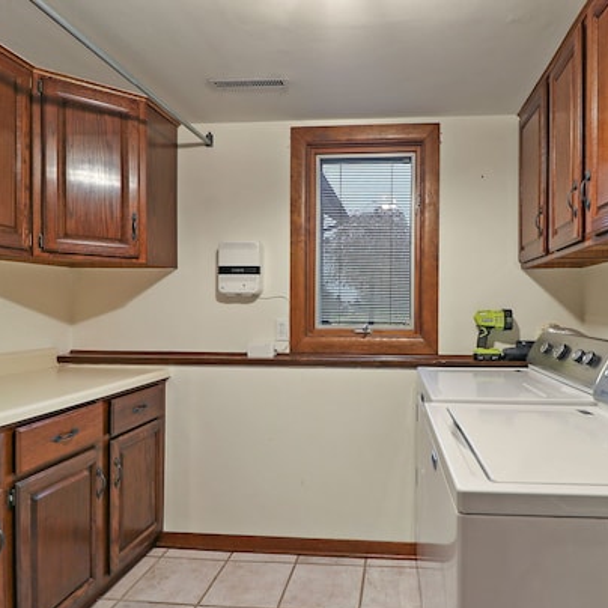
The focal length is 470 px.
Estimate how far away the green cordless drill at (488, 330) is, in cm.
232.8
